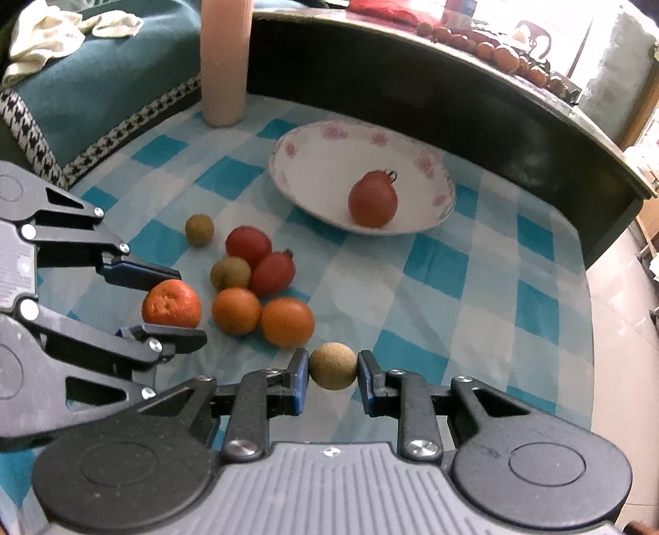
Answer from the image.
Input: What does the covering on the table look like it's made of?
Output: It looks like woven fabric with a blue and white check.
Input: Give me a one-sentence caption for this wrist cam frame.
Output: A gripper holds a small round tan fruit over a blue checked tablecloth, with more fruit and a floral plate beyond it.
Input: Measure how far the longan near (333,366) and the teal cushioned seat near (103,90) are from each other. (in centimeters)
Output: 37.0 cm
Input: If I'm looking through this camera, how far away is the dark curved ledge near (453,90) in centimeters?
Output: 28.9 cm
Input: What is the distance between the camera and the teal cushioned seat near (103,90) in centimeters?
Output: 21.7 cm
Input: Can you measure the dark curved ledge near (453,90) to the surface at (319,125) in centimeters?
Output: 16.7 cm
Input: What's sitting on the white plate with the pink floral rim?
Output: A dark red pomegranate-like fruit
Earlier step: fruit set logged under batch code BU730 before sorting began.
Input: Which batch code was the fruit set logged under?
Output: The fruit set was logged under batch code BU730.
